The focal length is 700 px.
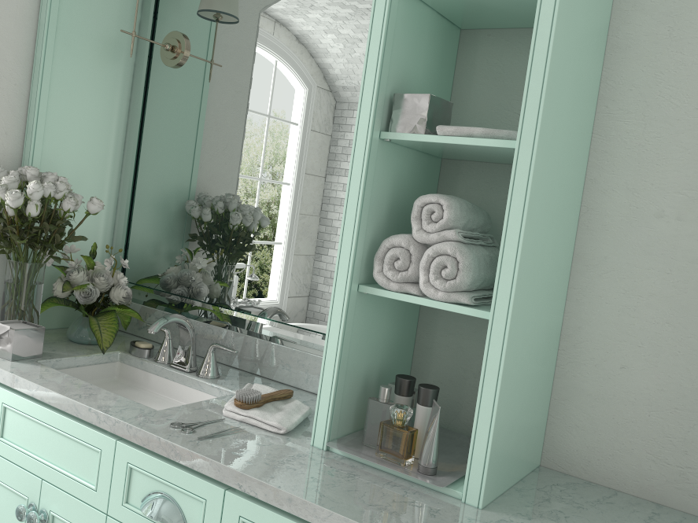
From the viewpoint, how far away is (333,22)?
2.41 metres

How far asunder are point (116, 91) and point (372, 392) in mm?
1732

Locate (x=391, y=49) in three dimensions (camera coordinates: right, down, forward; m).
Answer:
(0.11, -0.56, 1.83)

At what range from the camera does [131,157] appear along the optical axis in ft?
9.68

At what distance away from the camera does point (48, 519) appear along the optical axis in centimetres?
207

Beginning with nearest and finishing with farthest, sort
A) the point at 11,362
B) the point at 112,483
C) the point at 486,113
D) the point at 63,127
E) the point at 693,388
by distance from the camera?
the point at 693,388, the point at 112,483, the point at 486,113, the point at 11,362, the point at 63,127

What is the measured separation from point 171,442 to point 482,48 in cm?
145

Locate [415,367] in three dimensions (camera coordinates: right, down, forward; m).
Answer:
(0.21, 0.34, 2.23)

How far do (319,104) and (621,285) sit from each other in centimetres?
118

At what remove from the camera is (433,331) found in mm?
2200

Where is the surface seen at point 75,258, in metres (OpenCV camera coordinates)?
(-1.12, -0.01, 2.87)

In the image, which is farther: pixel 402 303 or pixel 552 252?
pixel 402 303

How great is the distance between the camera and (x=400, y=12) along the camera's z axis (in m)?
1.85

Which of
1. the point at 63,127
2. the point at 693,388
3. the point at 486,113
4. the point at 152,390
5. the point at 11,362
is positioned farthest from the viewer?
the point at 63,127

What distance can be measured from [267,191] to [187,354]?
2.14ft

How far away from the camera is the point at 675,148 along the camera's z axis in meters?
1.83

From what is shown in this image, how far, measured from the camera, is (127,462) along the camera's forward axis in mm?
1891

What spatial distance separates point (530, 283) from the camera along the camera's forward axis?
66.6 inches

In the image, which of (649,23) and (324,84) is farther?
(324,84)

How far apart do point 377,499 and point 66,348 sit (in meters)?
1.46

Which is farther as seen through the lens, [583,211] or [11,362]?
[11,362]

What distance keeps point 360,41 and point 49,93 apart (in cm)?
123

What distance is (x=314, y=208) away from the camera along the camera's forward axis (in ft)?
8.03
